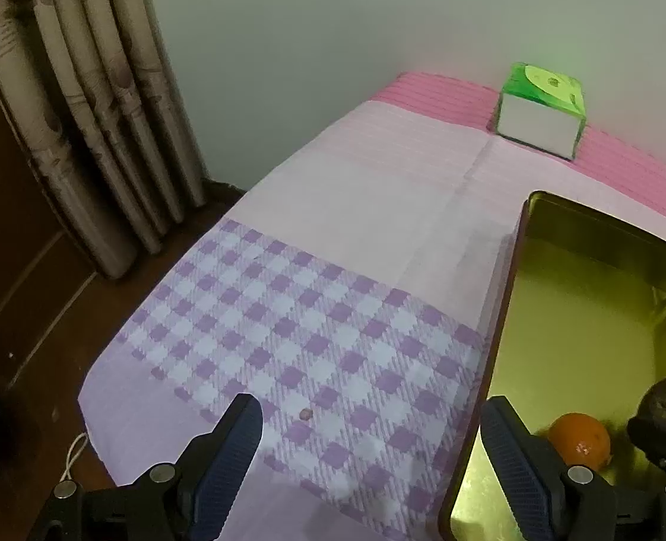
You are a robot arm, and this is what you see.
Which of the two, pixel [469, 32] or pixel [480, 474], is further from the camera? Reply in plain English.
pixel [469, 32]
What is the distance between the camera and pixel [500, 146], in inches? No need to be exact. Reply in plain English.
The depth is 14 inches.
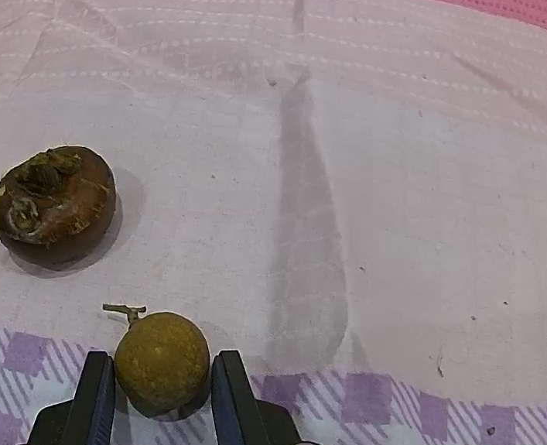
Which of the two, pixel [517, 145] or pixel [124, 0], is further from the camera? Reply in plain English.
pixel [124, 0]
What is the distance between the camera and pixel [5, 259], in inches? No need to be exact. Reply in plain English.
The depth is 6 inches.
